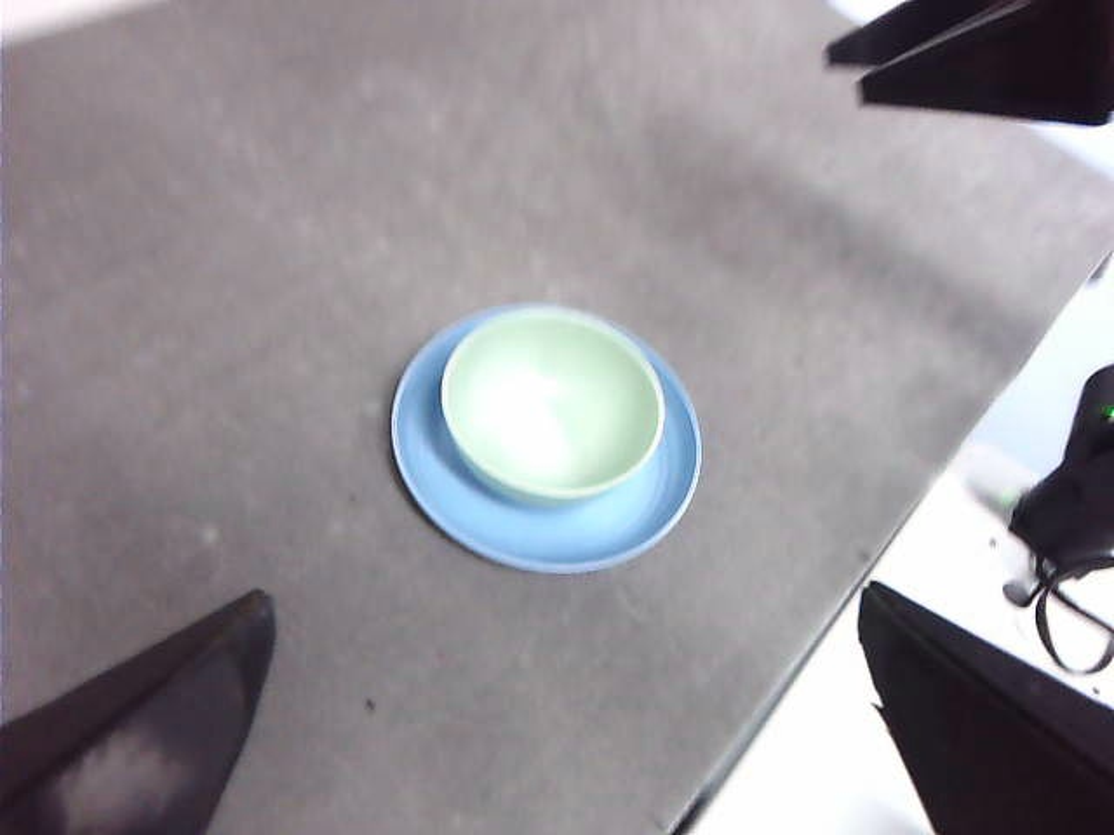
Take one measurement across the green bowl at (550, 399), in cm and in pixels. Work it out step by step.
Physical size ≈ 13.2 cm
Opposite edges: (494, 316), (608, 487)
Apparent size = √((608 - 494)² + (487 - 316)²) = 206 px
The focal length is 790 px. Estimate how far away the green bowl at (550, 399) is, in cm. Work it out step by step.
Distance = focal length · physical size / apparent size = 790 · 13.2 / 206 = 50.6 cm
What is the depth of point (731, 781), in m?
0.425
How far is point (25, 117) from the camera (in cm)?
61.8
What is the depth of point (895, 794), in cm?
43.4
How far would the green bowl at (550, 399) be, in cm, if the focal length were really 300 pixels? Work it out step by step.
Distance = focal length · physical size / apparent size = 300 · 13.2 / 206 = 19.2 cm
